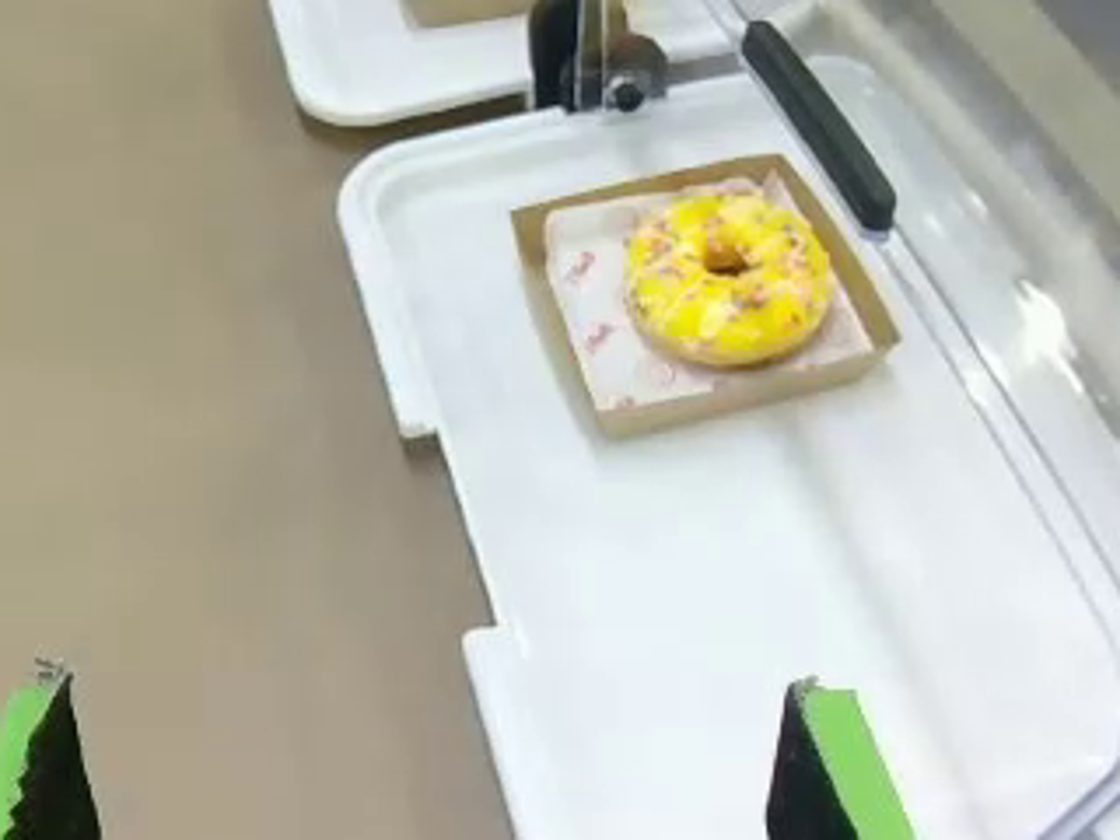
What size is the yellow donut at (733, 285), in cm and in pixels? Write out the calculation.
True size ≈ 9.3 cm
Opposite edges: (628, 280), (831, 280)
Size in the image = 831 − 628 = 203 px
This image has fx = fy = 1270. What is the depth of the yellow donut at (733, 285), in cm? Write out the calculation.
Distance from the camera = focal length × true size / size in the image = 1270 × 9.3 / 203 = 58.2 cm
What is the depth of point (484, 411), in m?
0.561
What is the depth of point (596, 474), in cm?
53.2
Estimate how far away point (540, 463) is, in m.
0.539
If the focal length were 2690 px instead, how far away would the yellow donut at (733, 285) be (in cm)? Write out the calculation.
Distance from the camera = focal length × true size / size in the image = 2690 × 9.3 / 203 = 123.2 cm
